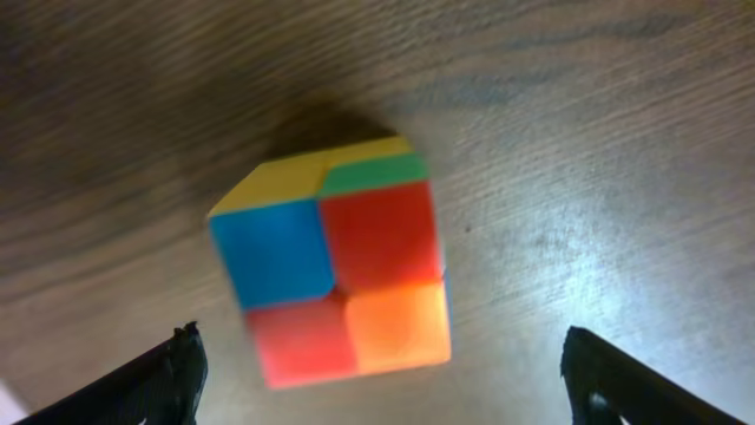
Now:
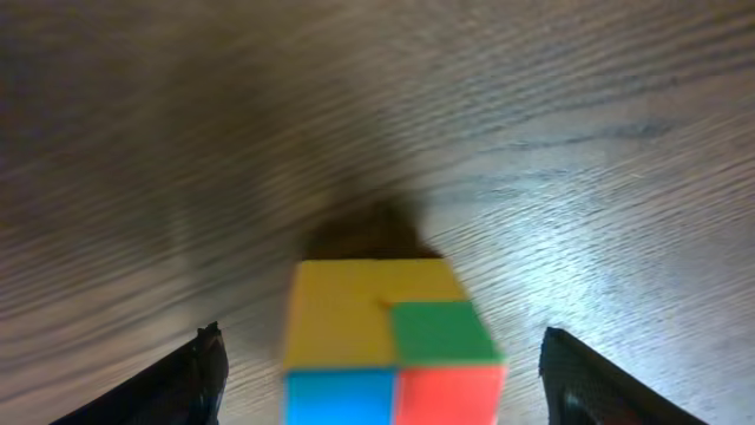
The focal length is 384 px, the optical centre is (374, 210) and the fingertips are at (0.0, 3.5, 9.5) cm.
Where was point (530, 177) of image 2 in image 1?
[525, 78]
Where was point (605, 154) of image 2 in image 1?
[603, 53]
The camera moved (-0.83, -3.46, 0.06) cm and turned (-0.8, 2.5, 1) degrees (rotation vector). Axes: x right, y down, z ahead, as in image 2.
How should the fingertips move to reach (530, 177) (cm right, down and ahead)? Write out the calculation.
Match in image 1: (525, 78)
Lens distortion: small
Without the rotation = (525, 78) rotated by (0.8, -2.5, -1) degrees = (504, 72)
Disparity in y = 72 - 177 = -105 px
Pixels from centre = 72 - 210 = -138 px
Depth = (focal length * move down - pixels from centre * move ahead) / disparity = (384 * (-3.46) - (-138) * 0.06) / (-105) = (-1328.64 - (-8.28)) / (-105) = -1320.36 / (-105) = 12.6 cm
Right of the camera = (x - centre x) * depth / focal length = (530 - 374) * 12.6 / 384 = 5.1 cm
Down from the camera = (y - centre y) * depth / focal length = (177 - 210) * 12.6 / 384 = -1.1 cm
From the fingertips = (right, down, depth) - fingertips = (5.1, -1.1, 12.6) - (0.0, 3.5, 9.5) = (5.1, -4.6, 3.1) cm
Between the fingers? no
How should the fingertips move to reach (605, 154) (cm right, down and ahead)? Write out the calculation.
Match in image 1: (603, 53)
Lens distortion: small
Without the rotation = (603, 53) rotated by (0.8, -2.5, -1) degrees = (579, 47)
Disparity in y = 47 - 154 = -107 px
Pixels from centre = 47 - 210 = -163 px
Depth = (focal length * move down - pixels from centre * move ahead) / disparity = (384 * (-3.46) - (-163) * 0.06) / (-107) = (-1328.64 - (-9.78)) / (-107) = -1318.86 / (-107) = 12.3 cm
Right of the camera = (x - centre x) * depth / focal length = (605 - 374) * 12.3 / 384 = 7.4 cm
Down from the camera = (y - centre y) * depth / focal length = (154 - 210) * 12.3 / 384 = -1.8 cm
From the fingertips = (right, down, depth) - fingertips = (7.4, -1.8, 12.3) - (0.0, 3.5, 9.5) = (7.4, -5.3, 2.8) cm
Between the fingers? no
